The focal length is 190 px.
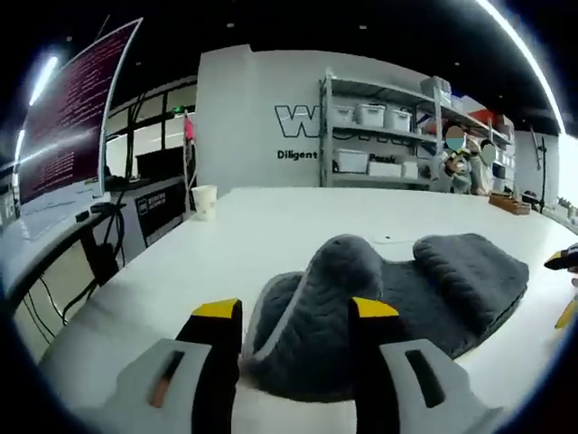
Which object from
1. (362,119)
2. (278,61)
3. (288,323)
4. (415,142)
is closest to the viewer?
(288,323)

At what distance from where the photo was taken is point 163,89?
2286 millimetres

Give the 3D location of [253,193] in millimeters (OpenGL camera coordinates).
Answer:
(-169, 97, -806)

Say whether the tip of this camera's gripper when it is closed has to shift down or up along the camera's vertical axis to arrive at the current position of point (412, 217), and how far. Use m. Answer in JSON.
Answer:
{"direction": "up", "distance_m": 0.048}

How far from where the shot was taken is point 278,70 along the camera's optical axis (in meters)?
2.081

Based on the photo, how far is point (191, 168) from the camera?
2.168 metres

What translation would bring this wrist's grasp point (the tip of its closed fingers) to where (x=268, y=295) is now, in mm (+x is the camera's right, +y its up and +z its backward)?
(-23, -33, -68)

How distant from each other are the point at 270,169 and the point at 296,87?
4.017ft

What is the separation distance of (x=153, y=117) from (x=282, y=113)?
2630 millimetres

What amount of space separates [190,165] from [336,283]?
2.503 m

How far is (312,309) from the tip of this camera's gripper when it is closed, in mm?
57

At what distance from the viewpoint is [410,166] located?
84.58 inches

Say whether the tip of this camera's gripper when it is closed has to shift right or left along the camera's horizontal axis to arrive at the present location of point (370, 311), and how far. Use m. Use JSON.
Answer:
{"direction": "right", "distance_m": 0.042}

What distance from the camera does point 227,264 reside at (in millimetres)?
276

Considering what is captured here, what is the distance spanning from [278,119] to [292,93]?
0.430 metres

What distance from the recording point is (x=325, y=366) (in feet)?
0.351

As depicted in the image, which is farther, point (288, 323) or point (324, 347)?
point (288, 323)

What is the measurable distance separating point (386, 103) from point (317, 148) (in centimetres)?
131.7

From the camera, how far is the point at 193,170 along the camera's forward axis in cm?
217.4

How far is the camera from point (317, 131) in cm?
237.8

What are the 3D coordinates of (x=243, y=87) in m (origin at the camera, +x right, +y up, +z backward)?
(-0.670, 1.750, -2.108)

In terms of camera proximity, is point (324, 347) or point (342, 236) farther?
point (342, 236)

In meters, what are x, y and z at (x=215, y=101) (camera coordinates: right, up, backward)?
(-1.047, 1.551, -2.102)

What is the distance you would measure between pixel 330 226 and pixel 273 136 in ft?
7.405

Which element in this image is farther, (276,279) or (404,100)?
(404,100)

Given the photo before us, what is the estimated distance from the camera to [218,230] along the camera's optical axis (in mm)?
409

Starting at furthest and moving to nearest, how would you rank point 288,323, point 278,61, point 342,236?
point 278,61 → point 342,236 → point 288,323
